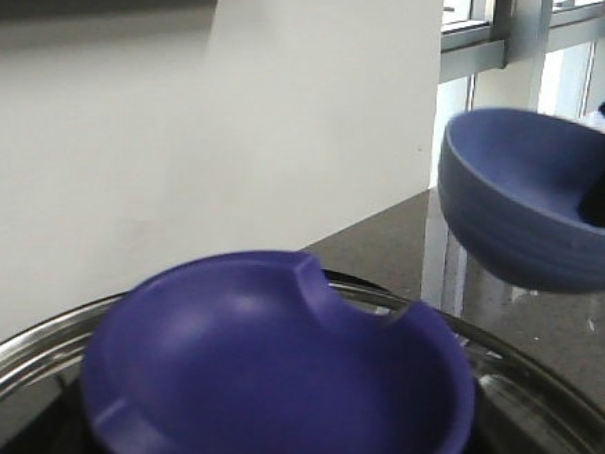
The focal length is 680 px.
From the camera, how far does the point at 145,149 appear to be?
557 millimetres

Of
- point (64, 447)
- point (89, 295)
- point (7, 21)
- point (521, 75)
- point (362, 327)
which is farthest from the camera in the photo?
point (521, 75)

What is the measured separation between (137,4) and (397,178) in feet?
1.44

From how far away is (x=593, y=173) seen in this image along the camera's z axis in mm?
450

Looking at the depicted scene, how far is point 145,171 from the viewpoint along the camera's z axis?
563 mm

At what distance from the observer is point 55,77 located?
47.9 cm

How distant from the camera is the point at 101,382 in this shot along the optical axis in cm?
9.5

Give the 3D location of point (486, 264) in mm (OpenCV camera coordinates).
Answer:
(106, 22, 400)

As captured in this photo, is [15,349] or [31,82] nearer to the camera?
[15,349]

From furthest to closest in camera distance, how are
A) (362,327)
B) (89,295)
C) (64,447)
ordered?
1. (89,295)
2. (362,327)
3. (64,447)

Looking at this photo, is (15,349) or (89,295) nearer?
(15,349)

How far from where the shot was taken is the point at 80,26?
0.48 metres

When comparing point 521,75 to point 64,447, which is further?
point 521,75

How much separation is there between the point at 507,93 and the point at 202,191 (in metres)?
1.22

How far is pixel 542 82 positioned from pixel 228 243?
1211mm

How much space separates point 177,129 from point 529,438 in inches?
20.08

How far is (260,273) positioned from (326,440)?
0.108 feet

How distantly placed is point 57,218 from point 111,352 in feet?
1.44

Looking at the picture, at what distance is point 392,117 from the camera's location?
2.677 feet

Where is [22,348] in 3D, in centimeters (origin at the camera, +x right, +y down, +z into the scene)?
(-6.9, 3.0, 16.6)

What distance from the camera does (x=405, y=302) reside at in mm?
198

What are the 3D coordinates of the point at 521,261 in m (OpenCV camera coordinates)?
(0.119, 0.019, 0.377)

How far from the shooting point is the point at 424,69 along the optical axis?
83.6 centimetres
